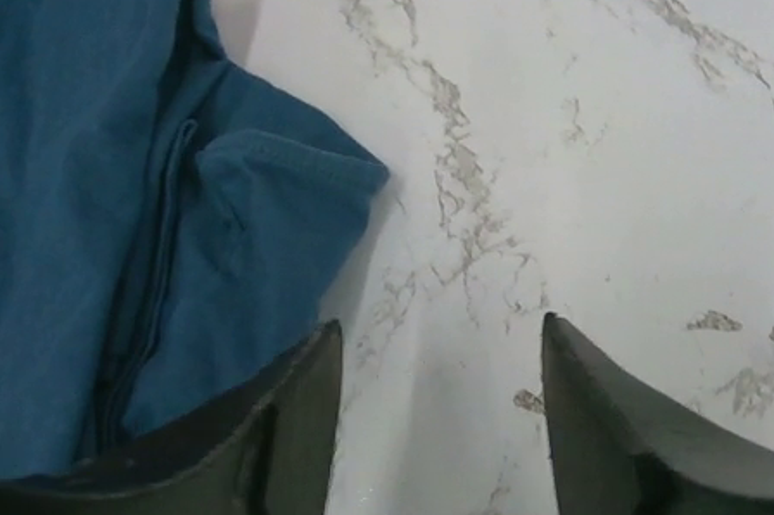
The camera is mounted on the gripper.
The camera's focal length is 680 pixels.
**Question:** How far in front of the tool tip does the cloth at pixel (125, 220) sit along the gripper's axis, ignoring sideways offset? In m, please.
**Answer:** 0.058 m.

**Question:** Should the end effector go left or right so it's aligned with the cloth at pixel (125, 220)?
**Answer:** Left.

